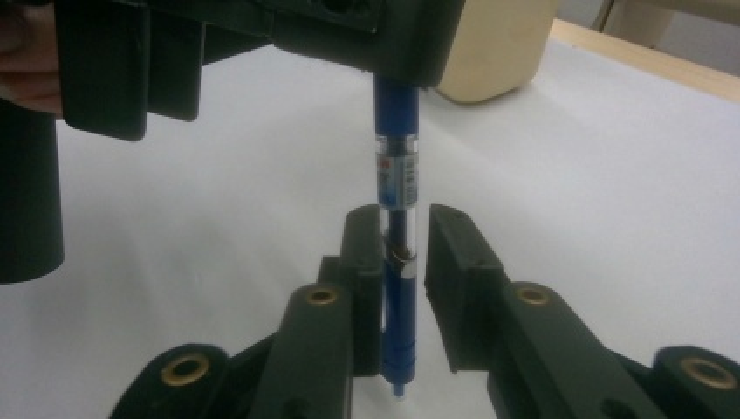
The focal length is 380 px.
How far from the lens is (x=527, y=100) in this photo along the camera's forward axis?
30.1 centimetres

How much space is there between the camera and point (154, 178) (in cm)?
26.0

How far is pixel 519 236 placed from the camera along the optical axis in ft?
0.694

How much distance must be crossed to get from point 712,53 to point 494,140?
2085 mm

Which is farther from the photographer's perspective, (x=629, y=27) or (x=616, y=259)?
(x=629, y=27)

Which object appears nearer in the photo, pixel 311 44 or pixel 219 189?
pixel 311 44

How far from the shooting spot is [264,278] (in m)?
0.200

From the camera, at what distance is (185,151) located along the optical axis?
10.96 inches

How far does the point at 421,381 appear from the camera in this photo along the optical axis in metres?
0.162

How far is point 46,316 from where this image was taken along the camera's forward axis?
19.2 centimetres

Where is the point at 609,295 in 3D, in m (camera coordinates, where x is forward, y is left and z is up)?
(0.185, -0.118, -0.043)

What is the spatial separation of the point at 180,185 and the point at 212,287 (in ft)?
0.297

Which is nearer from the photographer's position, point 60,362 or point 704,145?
point 60,362

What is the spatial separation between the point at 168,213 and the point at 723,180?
13.49 inches

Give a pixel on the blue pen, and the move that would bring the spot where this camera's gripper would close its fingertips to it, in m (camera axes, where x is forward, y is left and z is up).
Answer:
(397, 175), offset (-0.026, 0.003, 0.014)

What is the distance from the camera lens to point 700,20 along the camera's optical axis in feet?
6.152

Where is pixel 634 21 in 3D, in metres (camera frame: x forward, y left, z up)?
(1.581, -1.113, 0.787)

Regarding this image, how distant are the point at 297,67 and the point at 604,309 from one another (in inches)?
12.22
